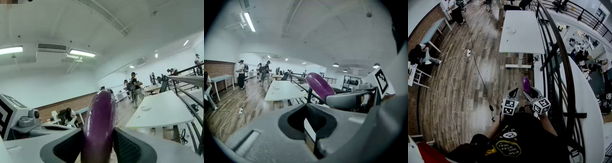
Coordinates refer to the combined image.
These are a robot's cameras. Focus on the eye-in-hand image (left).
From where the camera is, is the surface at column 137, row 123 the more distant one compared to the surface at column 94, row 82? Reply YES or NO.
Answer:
NO
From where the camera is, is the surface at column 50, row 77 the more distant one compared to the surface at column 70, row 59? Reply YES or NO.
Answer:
NO
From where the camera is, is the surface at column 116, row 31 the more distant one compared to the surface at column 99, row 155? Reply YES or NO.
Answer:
YES
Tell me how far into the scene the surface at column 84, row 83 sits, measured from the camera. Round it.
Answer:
~4.1m
